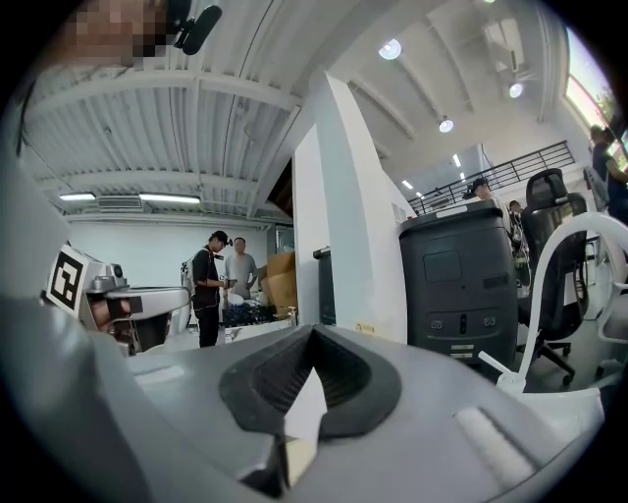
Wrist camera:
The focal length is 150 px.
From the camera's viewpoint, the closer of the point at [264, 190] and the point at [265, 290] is the point at [265, 290].
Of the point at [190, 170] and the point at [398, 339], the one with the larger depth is the point at [190, 170].
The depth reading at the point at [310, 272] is 1.5 meters.
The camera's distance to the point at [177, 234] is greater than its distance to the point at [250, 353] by 2.8 meters.
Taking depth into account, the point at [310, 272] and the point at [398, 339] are 1.1 meters apart.
